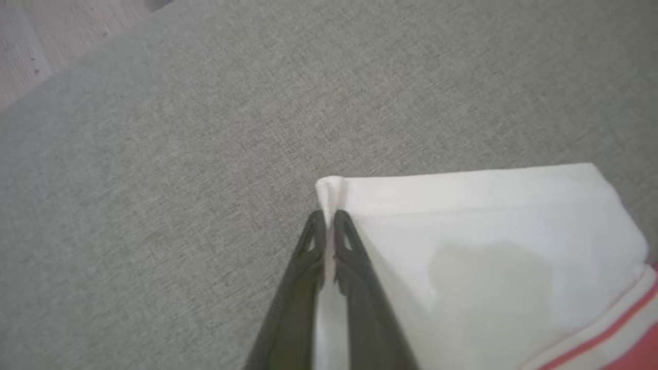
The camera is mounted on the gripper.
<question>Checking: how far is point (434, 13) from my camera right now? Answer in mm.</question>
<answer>115 mm</answer>
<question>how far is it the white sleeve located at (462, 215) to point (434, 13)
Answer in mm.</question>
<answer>95 mm</answer>
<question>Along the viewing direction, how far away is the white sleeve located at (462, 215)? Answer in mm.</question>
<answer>100 mm</answer>
